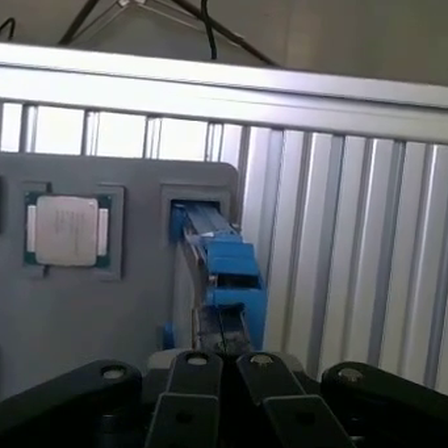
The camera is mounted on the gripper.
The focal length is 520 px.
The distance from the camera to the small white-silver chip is 31.5 cm.
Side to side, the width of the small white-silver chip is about 3.8 cm.
